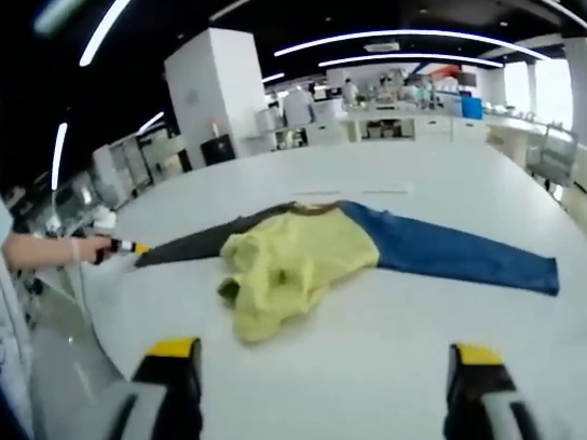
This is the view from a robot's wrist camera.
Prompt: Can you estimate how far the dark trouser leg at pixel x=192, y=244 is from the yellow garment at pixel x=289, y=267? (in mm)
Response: ~332 millimeters

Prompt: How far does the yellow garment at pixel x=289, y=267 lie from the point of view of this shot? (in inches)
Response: ~11.7 inches

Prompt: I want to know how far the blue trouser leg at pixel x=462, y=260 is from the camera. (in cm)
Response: ~26.3 centimeters

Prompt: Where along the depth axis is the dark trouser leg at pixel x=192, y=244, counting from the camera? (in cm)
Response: ~52.1 centimeters

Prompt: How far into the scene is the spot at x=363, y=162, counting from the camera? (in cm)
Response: ~73.3 centimeters

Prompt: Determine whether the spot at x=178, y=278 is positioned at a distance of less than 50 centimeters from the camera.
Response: yes

